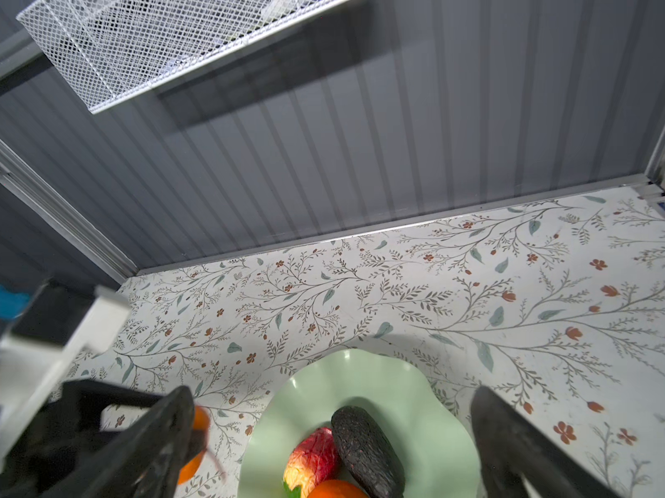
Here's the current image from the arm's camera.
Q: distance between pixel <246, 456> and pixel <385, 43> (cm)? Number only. 51.0
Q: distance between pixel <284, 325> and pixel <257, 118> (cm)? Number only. 33.9
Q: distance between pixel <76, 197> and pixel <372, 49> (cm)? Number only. 74.5
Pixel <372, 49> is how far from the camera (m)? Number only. 0.393
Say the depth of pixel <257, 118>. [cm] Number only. 48.5
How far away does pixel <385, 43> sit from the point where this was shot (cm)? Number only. 38.7
